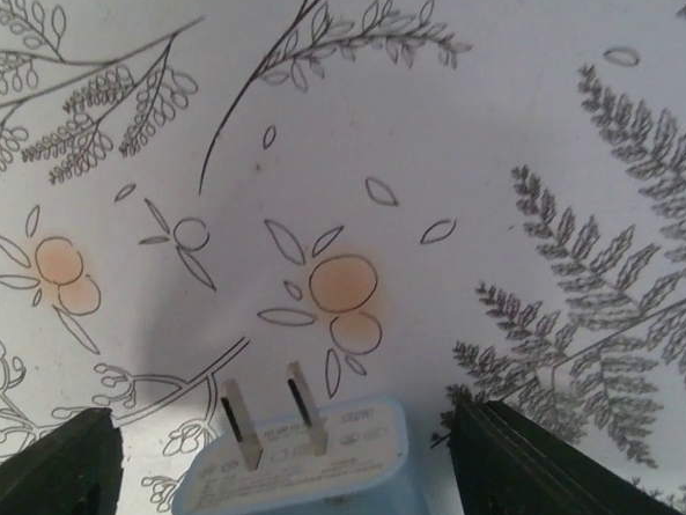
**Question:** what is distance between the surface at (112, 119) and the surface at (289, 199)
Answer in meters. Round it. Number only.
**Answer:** 0.04

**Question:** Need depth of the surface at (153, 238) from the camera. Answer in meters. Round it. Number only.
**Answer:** 0.09

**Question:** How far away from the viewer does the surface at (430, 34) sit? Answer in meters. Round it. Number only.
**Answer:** 0.08

